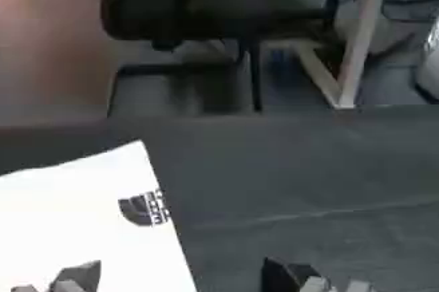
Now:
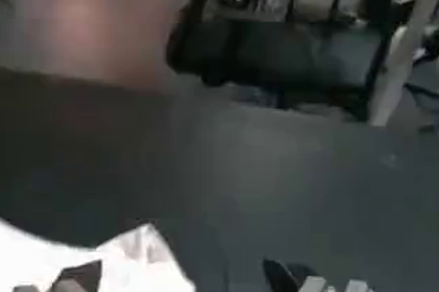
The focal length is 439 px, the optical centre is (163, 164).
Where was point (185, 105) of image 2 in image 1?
[160, 141]
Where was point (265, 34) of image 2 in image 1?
out of view
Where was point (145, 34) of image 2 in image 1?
out of view
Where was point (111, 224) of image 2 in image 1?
out of view
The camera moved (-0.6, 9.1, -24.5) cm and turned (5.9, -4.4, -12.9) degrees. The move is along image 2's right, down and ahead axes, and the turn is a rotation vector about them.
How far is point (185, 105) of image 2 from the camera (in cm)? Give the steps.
In image 1: (160, 141)
Lens distortion: small
Without the rotation = (160, 141) rotated by (-5.9, 4.4, 12.9) degrees = (194, 190)
Parallax in y = 190 - 105 = 85 px
Pixels from centre = 190 - 164 = 26 px
Depth = (focal length × move down - pixels from centre × move ahead) / parallax = (439 × 9.1 - 26 × (-24.5)) / 85 = (3994.9 - (-637)) / 85 = 4631.9 / 85 = 54.5 cm
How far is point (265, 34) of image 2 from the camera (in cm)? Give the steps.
In image 1: out of view, so can't triangulate
Depth ≈ 158.0 cm
